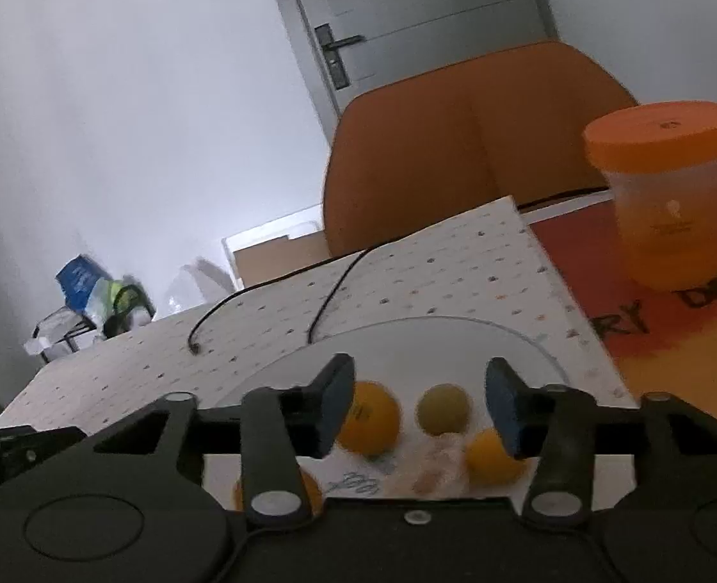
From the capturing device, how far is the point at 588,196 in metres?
0.454

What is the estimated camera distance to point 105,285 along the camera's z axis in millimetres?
1899

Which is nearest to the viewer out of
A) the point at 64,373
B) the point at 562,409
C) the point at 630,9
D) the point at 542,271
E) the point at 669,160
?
the point at 562,409

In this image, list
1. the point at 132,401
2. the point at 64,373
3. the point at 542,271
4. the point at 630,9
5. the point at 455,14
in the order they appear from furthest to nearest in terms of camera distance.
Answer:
the point at 455,14, the point at 630,9, the point at 64,373, the point at 132,401, the point at 542,271

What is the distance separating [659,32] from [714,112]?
2.823 feet

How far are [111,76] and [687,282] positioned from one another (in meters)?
2.008

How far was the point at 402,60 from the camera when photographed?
1.508m

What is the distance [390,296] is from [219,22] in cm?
156.2

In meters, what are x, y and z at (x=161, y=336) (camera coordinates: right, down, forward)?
(-0.236, 0.056, 0.538)

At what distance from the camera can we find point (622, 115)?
27.2 centimetres

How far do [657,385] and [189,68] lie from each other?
1.812 metres

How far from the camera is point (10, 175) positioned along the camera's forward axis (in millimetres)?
1811

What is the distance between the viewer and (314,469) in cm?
25.2

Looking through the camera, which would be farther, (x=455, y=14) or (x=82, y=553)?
(x=455, y=14)

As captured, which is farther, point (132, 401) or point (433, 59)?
point (433, 59)

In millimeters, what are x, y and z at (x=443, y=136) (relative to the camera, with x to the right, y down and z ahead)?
(122, -224, 662)

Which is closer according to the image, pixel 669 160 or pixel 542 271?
pixel 669 160

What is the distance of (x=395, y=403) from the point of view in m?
0.250

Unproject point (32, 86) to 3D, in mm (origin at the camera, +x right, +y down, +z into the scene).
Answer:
(-1499, -853, 1629)

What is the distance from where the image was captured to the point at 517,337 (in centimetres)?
23.0

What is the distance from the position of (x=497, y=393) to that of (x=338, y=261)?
424mm

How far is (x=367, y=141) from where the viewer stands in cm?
66.1

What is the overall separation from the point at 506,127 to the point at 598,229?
1.060 ft
